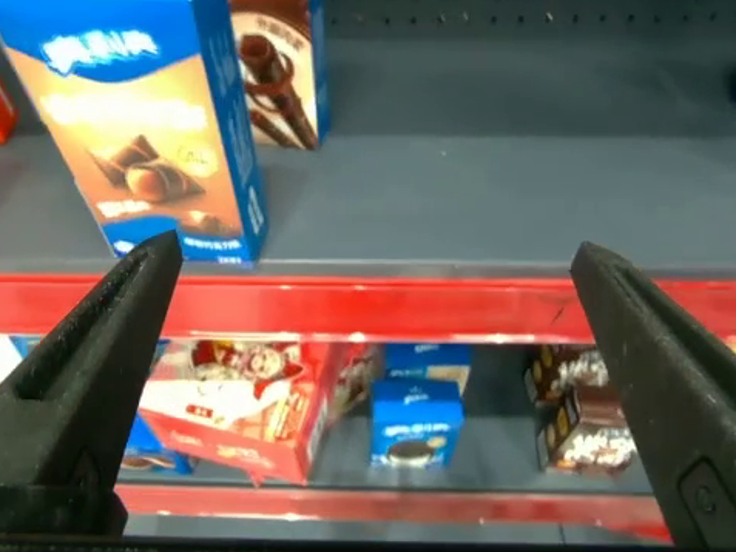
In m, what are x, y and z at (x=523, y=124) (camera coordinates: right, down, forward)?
(0.121, -0.118, 0.403)

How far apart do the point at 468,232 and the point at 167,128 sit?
189 millimetres

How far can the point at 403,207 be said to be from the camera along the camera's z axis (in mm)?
341

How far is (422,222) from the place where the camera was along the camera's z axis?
33.2 centimetres

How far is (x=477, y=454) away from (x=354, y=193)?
17.19 inches

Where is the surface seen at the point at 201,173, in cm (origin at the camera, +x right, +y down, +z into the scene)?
(-8.2, -5.1, 24.6)

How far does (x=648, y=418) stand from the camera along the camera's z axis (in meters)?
0.101

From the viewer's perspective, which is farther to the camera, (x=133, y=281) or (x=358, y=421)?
(x=358, y=421)

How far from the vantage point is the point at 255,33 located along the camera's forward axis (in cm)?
31.5

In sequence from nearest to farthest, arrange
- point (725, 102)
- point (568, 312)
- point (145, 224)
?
point (145, 224) < point (568, 312) < point (725, 102)

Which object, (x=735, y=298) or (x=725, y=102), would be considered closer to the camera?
(x=735, y=298)

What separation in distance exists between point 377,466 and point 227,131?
0.503 metres

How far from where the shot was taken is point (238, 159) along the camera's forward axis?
254 mm

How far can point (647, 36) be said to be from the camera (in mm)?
480

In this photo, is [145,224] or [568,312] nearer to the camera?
[145,224]

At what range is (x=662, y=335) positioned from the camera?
9.9cm

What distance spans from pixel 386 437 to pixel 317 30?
1.386 ft

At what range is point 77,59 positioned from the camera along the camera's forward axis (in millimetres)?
206

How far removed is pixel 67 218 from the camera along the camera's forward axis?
32.1 centimetres

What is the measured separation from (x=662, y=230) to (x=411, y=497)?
433 mm

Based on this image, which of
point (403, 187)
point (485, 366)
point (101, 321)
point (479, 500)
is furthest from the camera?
point (485, 366)

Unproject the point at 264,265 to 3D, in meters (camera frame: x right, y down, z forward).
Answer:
(-0.062, -0.006, 0.301)

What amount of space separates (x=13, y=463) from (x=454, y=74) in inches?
17.64
